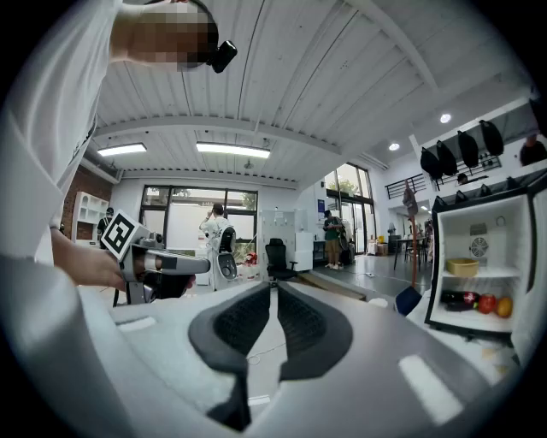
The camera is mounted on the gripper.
> So how far away from us is point (316,242) in this picture? Tell me briefly.
About 12.6 ft from the camera.
> How far is point (326,268) from me, looking through this camera? Tell me briefly.
10.9 ft, roughly.
> is the camera less than 6.3 ft away from point (224,201)
No.
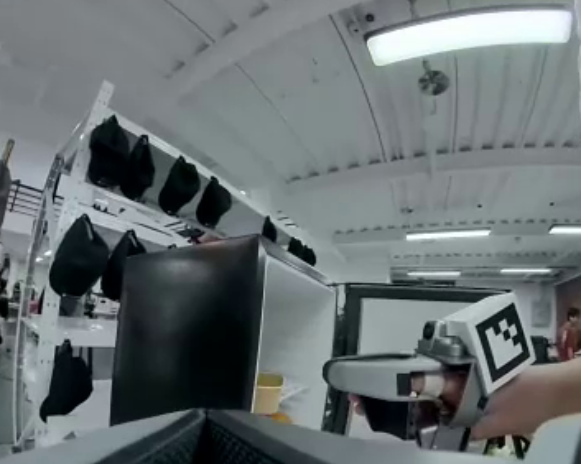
> So how far away from us is point (407,109) in this picture? Tell me briefly.
About 7.3 ft from the camera.
> How far is point (385,208) from me, looking through this camera? Tell me briefly.
13.2 ft, roughly.
> is the camera less than 4.9 ft away from point (293,153)
No.
